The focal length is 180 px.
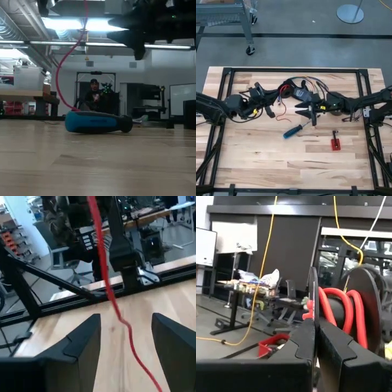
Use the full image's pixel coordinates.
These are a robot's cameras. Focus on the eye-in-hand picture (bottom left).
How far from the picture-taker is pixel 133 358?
34.9cm

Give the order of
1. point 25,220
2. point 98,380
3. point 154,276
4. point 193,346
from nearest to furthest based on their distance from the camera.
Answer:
1. point 193,346
2. point 98,380
3. point 154,276
4. point 25,220

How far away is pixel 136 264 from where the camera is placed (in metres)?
0.521

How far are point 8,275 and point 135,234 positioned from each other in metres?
1.643

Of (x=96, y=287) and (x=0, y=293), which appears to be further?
(x=0, y=293)

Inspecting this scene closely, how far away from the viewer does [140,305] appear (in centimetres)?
50.2

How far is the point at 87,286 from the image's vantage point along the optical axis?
75.6 cm

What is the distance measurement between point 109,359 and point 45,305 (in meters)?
0.387

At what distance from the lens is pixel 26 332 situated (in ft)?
1.879

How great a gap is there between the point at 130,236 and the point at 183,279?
1546 mm

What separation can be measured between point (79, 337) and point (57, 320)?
54.0 cm

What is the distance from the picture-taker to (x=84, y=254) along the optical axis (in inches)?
92.61

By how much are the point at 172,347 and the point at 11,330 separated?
0.669 metres

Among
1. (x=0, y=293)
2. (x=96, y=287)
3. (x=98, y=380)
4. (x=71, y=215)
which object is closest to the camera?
(x=71, y=215)

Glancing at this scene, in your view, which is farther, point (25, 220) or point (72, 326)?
point (25, 220)

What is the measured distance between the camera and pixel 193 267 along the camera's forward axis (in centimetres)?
55.8

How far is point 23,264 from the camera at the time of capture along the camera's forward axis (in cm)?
56.0

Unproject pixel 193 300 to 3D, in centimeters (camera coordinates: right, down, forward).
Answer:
(24.7, 1.6, 44.0)

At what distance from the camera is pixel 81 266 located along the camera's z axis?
326.4cm

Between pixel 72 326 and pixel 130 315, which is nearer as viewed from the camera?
pixel 130 315

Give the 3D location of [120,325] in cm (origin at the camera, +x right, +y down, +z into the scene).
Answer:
(6.0, 8.1, 45.4)

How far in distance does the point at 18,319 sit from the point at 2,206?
5.290 m

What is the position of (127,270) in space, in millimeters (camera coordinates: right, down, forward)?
(92, -74, 547)
